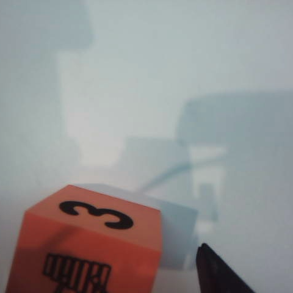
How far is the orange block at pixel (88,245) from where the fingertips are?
0.4 centimetres.
